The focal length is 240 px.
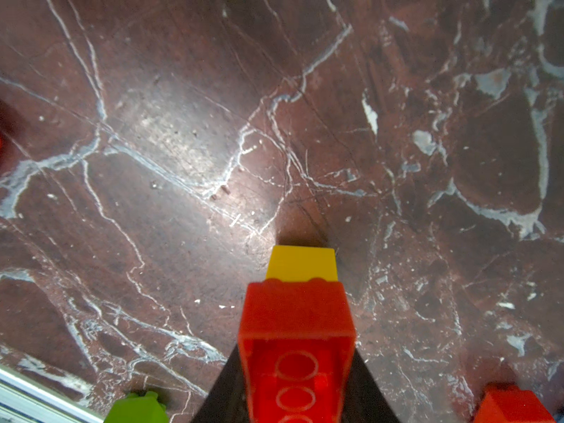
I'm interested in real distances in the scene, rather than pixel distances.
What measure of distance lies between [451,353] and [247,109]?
0.652 ft

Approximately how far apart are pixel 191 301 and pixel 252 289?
0.092 m

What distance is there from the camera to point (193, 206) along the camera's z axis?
12.4cm

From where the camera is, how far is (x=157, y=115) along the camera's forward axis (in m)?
0.106

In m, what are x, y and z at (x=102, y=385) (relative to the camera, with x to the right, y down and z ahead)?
(-0.139, 0.127, 0.195)

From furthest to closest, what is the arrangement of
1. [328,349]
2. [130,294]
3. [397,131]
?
1. [130,294]
2. [397,131]
3. [328,349]

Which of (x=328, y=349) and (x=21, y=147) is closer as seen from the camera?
(x=328, y=349)

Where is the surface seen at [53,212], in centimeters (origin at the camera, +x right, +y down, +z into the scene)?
(-11.8, 0.0, 12.9)

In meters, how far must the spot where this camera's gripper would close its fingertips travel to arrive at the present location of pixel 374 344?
0.095

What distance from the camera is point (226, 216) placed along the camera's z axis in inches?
4.92

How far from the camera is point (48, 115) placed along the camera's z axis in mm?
109

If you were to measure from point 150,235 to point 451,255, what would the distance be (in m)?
0.166

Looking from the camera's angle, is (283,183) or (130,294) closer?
(283,183)

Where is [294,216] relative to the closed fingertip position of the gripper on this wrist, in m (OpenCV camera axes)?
(0.001, -0.047, 0.027)

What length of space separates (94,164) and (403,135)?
14.4 cm

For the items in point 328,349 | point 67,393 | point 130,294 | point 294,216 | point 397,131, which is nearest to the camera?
point 328,349

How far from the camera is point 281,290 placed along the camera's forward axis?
0.253 ft

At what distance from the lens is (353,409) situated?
0.217ft

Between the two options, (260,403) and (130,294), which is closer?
(260,403)

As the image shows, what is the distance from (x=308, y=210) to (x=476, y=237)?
0.092 m

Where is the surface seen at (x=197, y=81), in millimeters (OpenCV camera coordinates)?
(-34, -50, 99)

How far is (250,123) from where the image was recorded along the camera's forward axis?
4.13 inches

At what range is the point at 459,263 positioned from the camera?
130 mm

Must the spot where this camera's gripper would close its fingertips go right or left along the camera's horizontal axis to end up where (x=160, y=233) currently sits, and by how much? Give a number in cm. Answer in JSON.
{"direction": "left", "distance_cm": 7.0}

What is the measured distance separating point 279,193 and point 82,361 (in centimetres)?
19.2

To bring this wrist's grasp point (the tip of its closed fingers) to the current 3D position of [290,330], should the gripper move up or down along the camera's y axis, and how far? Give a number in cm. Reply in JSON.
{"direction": "up", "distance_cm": 1.9}

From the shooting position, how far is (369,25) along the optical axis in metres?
0.087
